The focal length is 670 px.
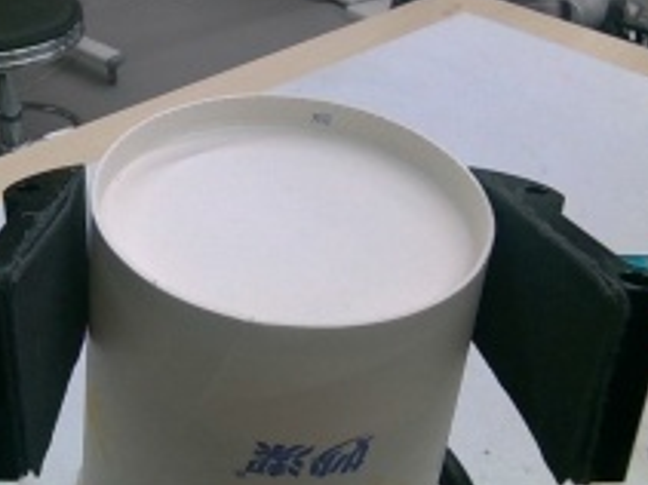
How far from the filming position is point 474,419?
1.055 feet

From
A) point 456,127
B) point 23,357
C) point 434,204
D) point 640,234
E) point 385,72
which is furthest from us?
point 385,72

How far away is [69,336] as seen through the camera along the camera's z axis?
0.087 metres

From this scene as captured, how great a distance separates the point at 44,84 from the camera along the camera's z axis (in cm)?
172.6

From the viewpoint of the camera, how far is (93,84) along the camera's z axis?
1757 mm

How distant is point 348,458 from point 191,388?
22mm

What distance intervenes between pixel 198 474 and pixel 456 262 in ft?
0.145

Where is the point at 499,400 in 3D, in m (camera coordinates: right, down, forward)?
(0.079, 0.073, 0.332)

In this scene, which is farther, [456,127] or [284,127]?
[456,127]

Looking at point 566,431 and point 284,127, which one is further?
point 284,127

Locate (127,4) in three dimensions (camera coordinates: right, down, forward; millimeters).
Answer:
(-677, -823, 2193)

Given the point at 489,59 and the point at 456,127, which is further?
the point at 489,59

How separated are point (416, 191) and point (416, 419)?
0.110 ft

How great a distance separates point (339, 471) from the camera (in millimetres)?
89

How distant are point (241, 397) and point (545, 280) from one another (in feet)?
0.135

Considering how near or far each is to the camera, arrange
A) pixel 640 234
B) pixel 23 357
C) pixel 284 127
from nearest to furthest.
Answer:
pixel 23 357, pixel 284 127, pixel 640 234

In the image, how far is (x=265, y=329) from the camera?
7.7cm

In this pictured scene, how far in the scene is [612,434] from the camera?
3.27 inches

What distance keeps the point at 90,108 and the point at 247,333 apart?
172.3 cm

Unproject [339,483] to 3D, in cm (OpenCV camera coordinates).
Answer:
(0.2, 3.1, 9.0)

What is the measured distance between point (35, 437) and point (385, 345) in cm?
4.4

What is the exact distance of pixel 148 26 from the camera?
2.080 m

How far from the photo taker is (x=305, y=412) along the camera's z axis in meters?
0.083
